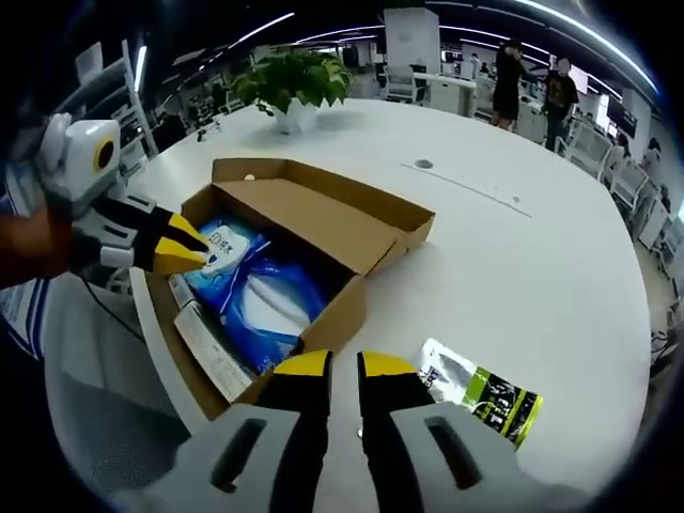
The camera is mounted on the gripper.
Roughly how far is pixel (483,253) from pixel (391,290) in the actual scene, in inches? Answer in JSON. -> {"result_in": 6}
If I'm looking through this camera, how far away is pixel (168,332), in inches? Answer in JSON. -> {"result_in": 6}
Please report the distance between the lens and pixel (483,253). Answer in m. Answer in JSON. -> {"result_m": 0.27}
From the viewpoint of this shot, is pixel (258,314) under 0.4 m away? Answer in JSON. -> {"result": true}
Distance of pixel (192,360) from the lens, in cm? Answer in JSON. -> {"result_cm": 15}
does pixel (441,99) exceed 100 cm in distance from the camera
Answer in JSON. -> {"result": true}
